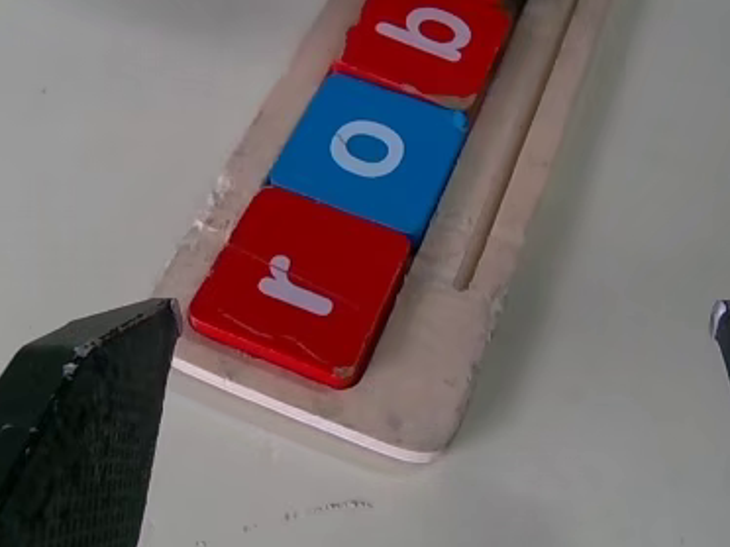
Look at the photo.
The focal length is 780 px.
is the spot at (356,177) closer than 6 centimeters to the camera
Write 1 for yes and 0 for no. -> 0
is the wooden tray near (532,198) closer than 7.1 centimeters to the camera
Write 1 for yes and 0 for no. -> 0
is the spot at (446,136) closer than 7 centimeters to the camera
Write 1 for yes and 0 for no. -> 0
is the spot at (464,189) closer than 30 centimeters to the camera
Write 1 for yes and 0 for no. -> 1
